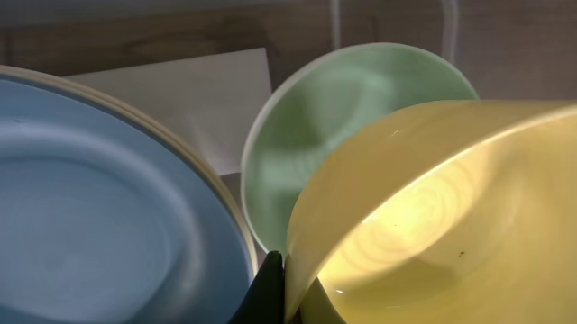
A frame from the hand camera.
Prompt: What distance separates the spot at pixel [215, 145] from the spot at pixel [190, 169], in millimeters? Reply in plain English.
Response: The distance separating the spot at pixel [215, 145] and the spot at pixel [190, 169] is roughly 57mm.

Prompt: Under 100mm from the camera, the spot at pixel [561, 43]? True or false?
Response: false

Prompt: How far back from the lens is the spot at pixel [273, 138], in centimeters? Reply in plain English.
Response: Measured from the camera, the spot at pixel [273, 138] is 16.8cm away.

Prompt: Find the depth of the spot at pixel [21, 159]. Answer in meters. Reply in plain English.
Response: From the lens, the spot at pixel [21, 159] is about 0.140m away.

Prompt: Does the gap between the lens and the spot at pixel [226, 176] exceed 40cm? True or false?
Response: false

